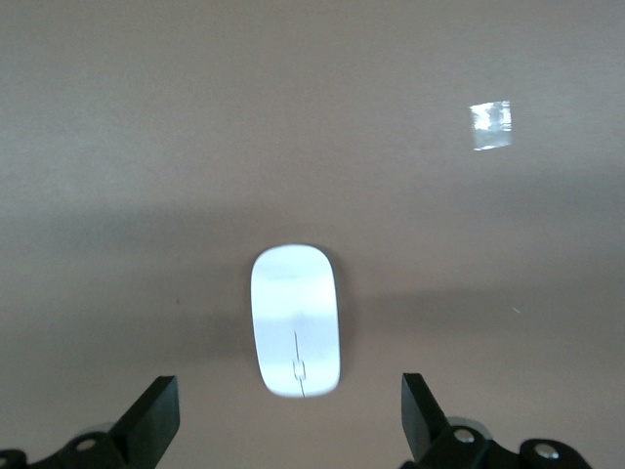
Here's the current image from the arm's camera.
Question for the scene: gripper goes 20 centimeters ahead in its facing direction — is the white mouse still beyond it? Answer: no
